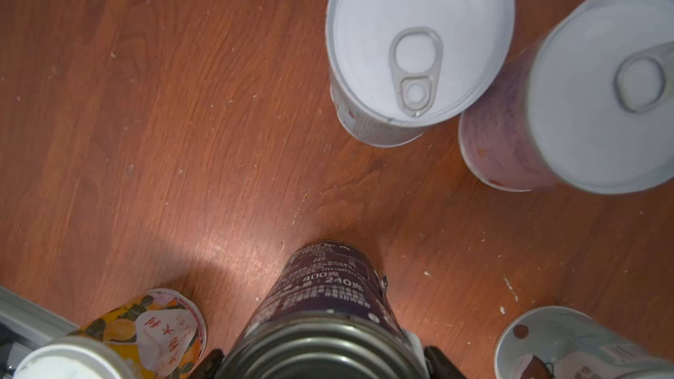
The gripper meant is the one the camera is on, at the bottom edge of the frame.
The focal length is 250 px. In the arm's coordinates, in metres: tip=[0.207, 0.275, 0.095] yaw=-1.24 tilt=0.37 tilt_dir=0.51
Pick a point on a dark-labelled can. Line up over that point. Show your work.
Dark-labelled can: pixel (321, 377)
Spot straight below the gripper: (320, 362)
Offset right in the image ≈ 0.002 m
Offset up in the image ≈ 0.010 m (measured in the arm's xy plane; from this camera angle, the point appears below the landing spot)
Image right, in the arm's axes = (cos(yaw), sin(yaw)) = (cos(-1.24), sin(-1.24)) = (0.325, -0.946)
Image up, in the arm's axes = (-sin(yaw), cos(yaw)) = (0.946, 0.325)
Move = offset right × image right + offset up × image up = 0.002 × (0.325, -0.946) + 0.010 × (0.946, 0.325) = (0.010, 0.001) m
Target = tip + move = (0.207, 0.275) + (0.010, 0.001) = (0.217, 0.276) m
Distance to move = √(0.010² + 0.001²) = 0.010 m
Lined up before the move (within 0.02 m)? 0.010 < 0.02, so yes
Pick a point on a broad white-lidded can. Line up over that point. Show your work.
Broad white-lidded can: pixel (416, 56)
Spot straight below the gripper: (320, 362)
Offset right in the image ≈ 0.041 m
Offset up in the image ≈ 0.112 m
Image right, in the arm's axes = (cos(yaw), sin(yaw)) = (cos(-1.24), sin(-1.24)) = (0.325, -0.946)
Image up, in the arm's axes = (-sin(yaw), cos(yaw)) = (0.946, 0.325)
Move = offset right × image right + offset up × image up = 0.041 × (0.325, -0.946) + 0.112 × (0.946, 0.325) = (0.119, -0.002) m
Target = tip + move = (0.207, 0.275) + (0.119, -0.002) = (0.326, 0.273) m
Distance to move = √(0.119² + (-0.002)²) = 0.119 m
Lined up before the move (within 0.02 m)? 0.119 ≥ 0.02, so no
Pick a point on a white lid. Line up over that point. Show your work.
White lid: pixel (612, 150)
Spot straight below the gripper: (320, 362)
Offset right in the image ≈ 0.120 m
Offset up in the image ≈ 0.074 m
Image right, in the arm's axes = (cos(yaw), sin(yaw)) = (cos(-1.24), sin(-1.24)) = (0.325, -0.946)
Image up, in the arm's axes = (-sin(yaw), cos(yaw)) = (0.946, 0.325)
Move = offset right × image right + offset up × image up = 0.120 × (0.325, -0.946) + 0.074 × (0.946, 0.325) = (0.109, -0.089) m
Target = tip + move = (0.207, 0.275) + (0.109, -0.089) = (0.316, 0.186) m
Distance to move = √(0.109² + (-0.089)²) = 0.141 m
Lined up before the move (within 0.02 m)? 0.141 ≥ 0.02, so no
